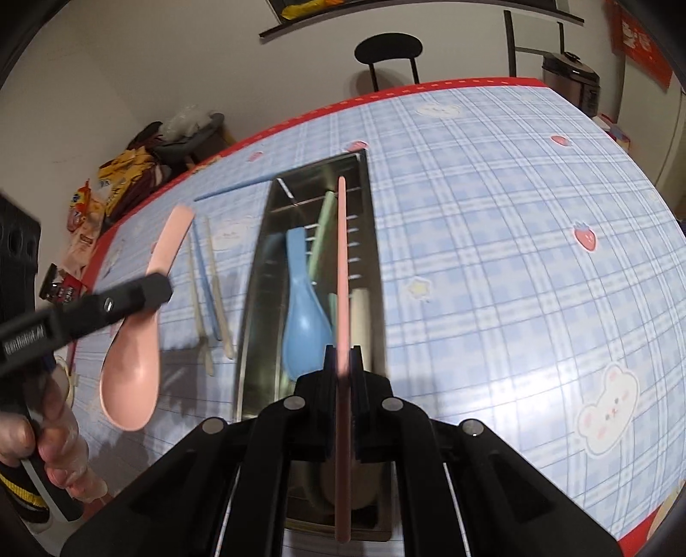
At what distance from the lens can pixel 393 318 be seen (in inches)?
7.10

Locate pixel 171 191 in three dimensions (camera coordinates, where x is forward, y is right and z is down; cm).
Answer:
(46.0, -36.7, -20.3)

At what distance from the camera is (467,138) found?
0.246m

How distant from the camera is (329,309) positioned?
191mm

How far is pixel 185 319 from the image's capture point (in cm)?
25.1

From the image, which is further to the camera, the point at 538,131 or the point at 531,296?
the point at 538,131

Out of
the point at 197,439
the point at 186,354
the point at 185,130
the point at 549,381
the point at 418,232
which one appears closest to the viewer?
the point at 197,439

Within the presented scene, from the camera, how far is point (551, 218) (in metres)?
0.169

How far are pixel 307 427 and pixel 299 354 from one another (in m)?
0.095

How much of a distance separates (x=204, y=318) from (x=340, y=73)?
1125mm

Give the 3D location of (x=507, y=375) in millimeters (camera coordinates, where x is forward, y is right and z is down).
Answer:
(135, 105, 57)

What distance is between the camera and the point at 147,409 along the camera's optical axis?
10.3 centimetres

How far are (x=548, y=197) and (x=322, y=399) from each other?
0.251 metres

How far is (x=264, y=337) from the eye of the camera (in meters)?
0.182

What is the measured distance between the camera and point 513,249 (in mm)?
171

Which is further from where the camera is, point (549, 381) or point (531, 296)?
point (531, 296)

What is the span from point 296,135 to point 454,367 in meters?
0.387
